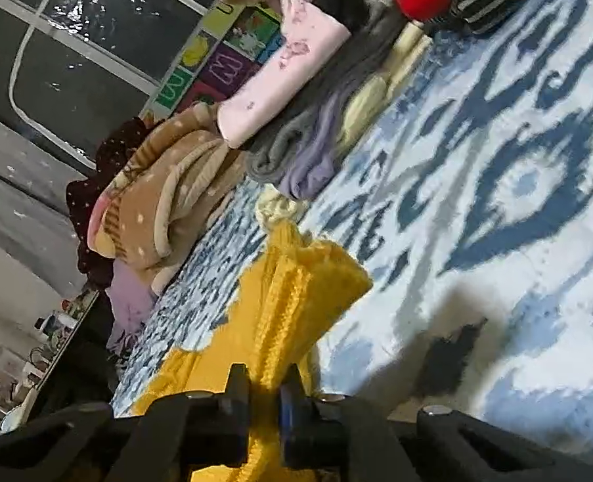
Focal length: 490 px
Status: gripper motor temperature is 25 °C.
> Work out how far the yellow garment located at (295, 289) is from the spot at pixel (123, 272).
about 1436 millimeters
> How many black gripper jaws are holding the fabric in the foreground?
Two jaws
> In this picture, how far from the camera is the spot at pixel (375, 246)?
about 306 millimeters
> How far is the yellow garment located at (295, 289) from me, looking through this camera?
about 119 millimeters
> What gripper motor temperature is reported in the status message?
25 °C
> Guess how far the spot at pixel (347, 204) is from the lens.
about 404 millimeters
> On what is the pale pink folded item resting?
On a pile of folded grey fabric
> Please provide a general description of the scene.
A black gripper is holding a bright yellow knitted garment above a surface covered with blue and white patterned fabric. Folded clothes and blankets in pink, grey, lavender, tan and other colours are arranged along the far edge of the surface. The view is tilted, with a dark window and a cluttered shelf or table visible in the background.
